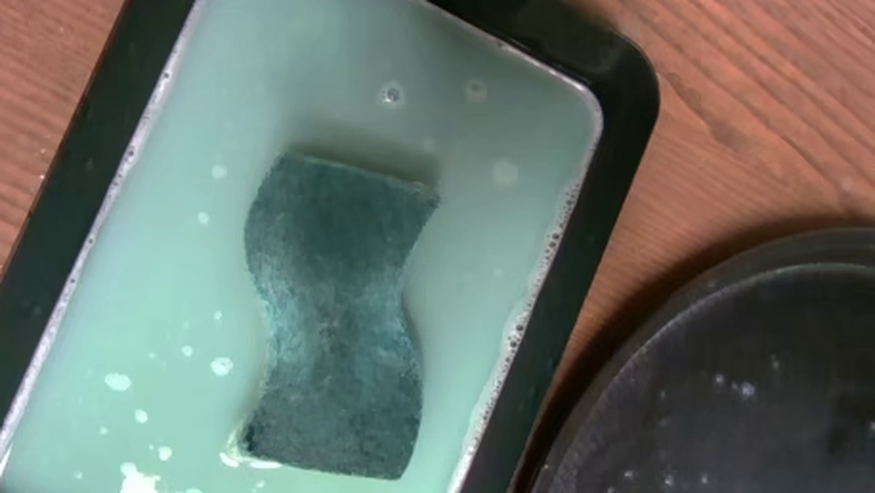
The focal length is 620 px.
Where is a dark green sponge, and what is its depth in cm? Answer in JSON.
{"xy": [337, 314], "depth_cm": 22.8}
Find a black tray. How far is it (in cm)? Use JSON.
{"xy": [841, 365], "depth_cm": 31.5}
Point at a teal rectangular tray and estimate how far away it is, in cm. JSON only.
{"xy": [75, 365], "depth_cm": 23.1}
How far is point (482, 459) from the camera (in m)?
0.268
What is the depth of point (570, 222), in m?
0.275
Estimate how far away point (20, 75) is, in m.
0.227
